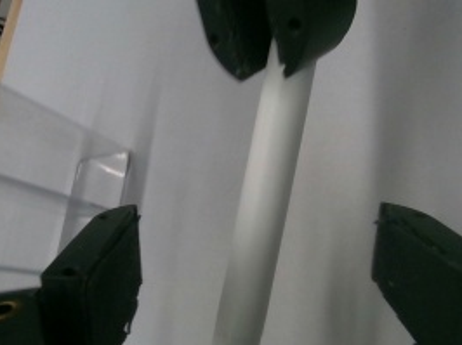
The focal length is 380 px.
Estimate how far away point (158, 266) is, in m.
0.20
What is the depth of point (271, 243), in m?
0.10
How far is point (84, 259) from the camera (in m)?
0.07
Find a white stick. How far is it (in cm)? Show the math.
Location: (287, 91)
Endpoints: (236, 229), (280, 238)
Size in the image = sqrt((280 - 236)**2 + (238 - 229)**2) = 45 px
True size ~ 1.1 cm
Distance from the camera = focal length * true size / size in the image = 380 * 1.1 / 45 = 9.3 cm
